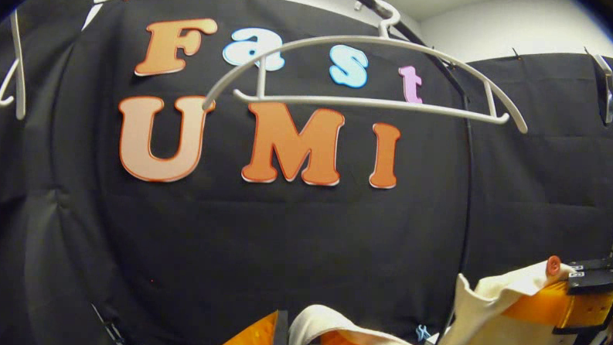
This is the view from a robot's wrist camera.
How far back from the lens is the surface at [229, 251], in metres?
Around 0.713 metres

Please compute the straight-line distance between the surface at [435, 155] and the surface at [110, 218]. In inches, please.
Around 49.8 inches

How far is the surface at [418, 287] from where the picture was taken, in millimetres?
Around 966 millimetres

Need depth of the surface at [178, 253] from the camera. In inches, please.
Around 26.2 inches

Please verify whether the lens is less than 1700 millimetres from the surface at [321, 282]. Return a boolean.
True

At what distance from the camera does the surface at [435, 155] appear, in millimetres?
Around 953 millimetres

